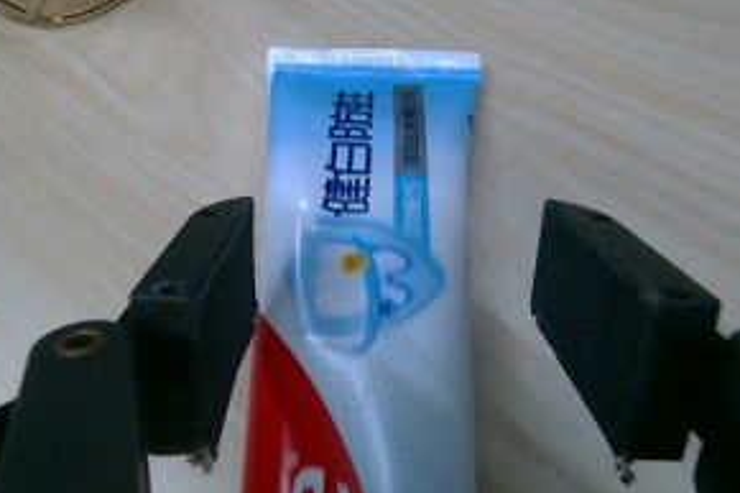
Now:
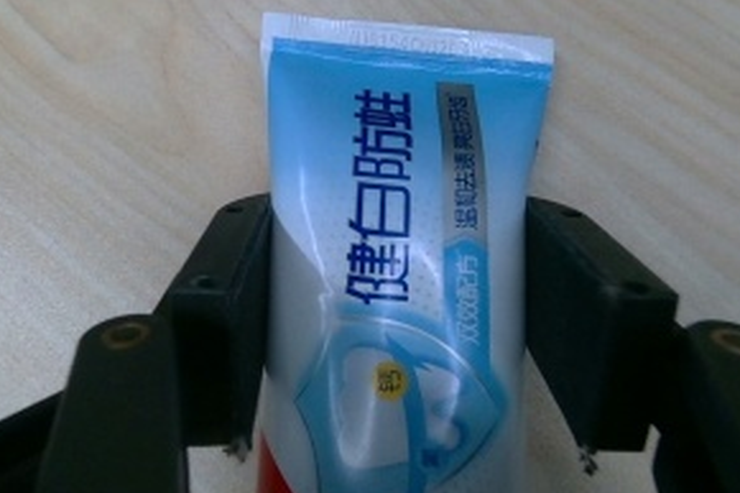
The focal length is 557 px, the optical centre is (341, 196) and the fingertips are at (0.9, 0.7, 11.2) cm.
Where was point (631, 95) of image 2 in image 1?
[545, 89]
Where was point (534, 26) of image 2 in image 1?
[465, 49]
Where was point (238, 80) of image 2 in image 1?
[249, 103]
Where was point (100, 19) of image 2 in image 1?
[153, 72]
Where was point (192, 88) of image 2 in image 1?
[216, 110]
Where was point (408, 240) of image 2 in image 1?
[369, 175]
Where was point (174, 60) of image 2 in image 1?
[204, 93]
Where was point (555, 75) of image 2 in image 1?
[483, 78]
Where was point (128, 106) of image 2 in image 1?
[170, 124]
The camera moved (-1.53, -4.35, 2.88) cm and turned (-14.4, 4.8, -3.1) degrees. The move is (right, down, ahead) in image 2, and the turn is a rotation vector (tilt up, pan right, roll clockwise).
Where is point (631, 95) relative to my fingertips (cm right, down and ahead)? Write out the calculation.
Match in image 1: (545, 89)
Lens distortion: small
Without the rotation = (545, 89) rotated by (14.4, -4.8, 3.1) degrees = (517, -50)
Shift in y = -50 - 95 = -145 px
Pixels from centre = -50 - 196 = -246 px
Depth = (focal length * move down - pixels from centre * move ahead) / shift = (557 * (-4.35) - (-246) * 2.88) / (-145) = (-2422.95 - (-708.48)) / (-145) = -1714.47 / (-145) = 11.8 cm
Right of the camera = (x - centre x) * depth / focal length = (631 - 341) * 11.8 / 557 = 6.1 cm
Down from the camera = (y - centre y) * depth / focal length = (95 - 196) * 11.8 / 557 = -2.1 cm
Offset = (right, down, depth) - fingertips = (6.1, -2.1, 11.8) - (0.9, 0.7, 11.2) = (5.2, -2.8, 0.6) cm
Between the fingers? no
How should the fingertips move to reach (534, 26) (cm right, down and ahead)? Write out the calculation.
Match in image 1: (465, 49)
Lens distortion: small
Without the rotation = (465, 49) rotated by (14.4, -4.8, 3.1) degrees = (439, -104)
Shift in y = -104 - 26 = -130 px
Pixels from centre = -104 - 196 = -300 px
Depth = (focal length * move down - pixels from centre * move ahead) / shift = (557 * (-4.35) - (-300) * 2.88) / (-130) = (-2422.95 - (-864)) / (-130) = -1558.95 / (-130) = 12.0 cm
Right of the camera = (x - centre x) * depth / focal length = (534 - 341) * 12.0 / 557 = 4.2 cm
Down from the camera = (y - centre y) * depth / focal length = (26 - 196) * 12.0 / 557 = -3.7 cm
Offset = (right, down, depth) - fingertips = (4.2, -3.7, 12.0) - (0.9, 0.7, 11.2) = (3.3, -4.4, 0.8) cm
Between the fingers? no
